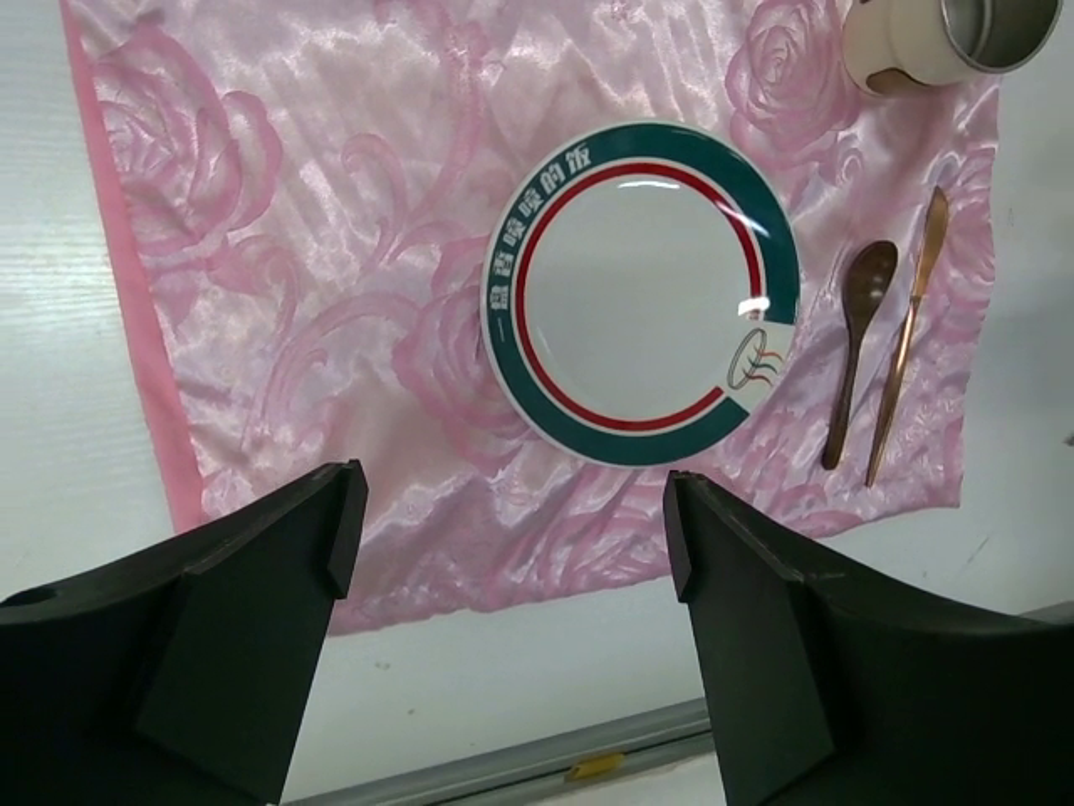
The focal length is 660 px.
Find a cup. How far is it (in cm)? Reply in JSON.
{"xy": [903, 46], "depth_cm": 36.7}
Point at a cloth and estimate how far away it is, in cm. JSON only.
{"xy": [307, 163], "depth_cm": 33.4}
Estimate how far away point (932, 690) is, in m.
0.053
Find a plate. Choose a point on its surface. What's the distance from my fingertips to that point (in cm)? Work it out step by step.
Where the fingertips would meet: at (510, 483), depth ≈ 14.9 cm
Plate: at (640, 284), depth ≈ 39.3 cm
Ahead = object depth − fingertip depth = 39.3 − 14.9 = 24.4 cm
Right of the fingertips ≈ 6.7 cm
Down from the fingertips ≈ -9.1 cm
Total distance = √(ahead² + right² + down²) = √(24.4² + 6.7² + (-9.1)²) = 26.9 cm
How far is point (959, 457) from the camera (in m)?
0.494
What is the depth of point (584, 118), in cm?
36.8
